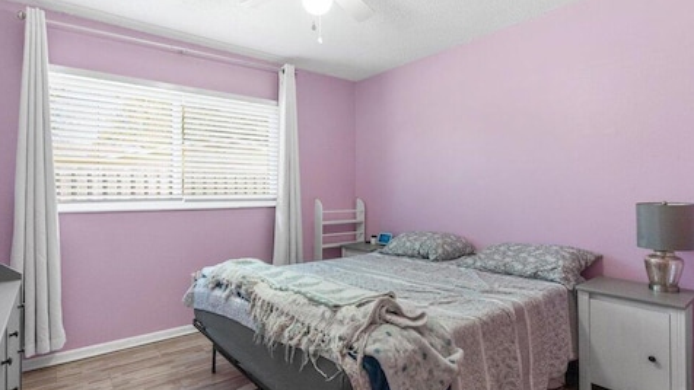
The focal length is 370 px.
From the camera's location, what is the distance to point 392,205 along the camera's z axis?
13.7ft

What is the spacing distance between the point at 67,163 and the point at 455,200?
3260 millimetres

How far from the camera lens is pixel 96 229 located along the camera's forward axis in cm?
279

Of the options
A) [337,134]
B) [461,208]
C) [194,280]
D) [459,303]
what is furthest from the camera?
[337,134]

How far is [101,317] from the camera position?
9.18 ft

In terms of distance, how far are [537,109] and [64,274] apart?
383 cm

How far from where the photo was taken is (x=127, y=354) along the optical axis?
2.81 metres

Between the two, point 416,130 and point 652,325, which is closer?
point 652,325

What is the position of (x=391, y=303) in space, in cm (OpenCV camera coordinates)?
(17, 43, 152)

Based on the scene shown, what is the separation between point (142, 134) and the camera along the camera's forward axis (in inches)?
119

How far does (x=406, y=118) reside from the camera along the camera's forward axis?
158 inches

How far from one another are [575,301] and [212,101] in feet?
10.7

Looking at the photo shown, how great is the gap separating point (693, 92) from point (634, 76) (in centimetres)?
32

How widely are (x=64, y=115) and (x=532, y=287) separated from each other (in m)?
3.48

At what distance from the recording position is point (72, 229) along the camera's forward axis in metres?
2.68

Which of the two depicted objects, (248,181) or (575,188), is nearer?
(575,188)

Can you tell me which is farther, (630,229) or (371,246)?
(371,246)

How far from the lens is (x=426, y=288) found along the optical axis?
2365 mm

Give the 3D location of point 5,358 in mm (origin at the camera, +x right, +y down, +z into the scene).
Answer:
(-1159, 555, 1193)

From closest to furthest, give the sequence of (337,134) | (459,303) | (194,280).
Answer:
1. (459,303)
2. (194,280)
3. (337,134)

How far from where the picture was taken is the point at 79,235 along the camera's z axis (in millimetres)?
2710

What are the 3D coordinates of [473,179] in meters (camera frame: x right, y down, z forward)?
(1.13, -0.14, 3.46)

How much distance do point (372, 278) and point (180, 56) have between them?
2.52 metres
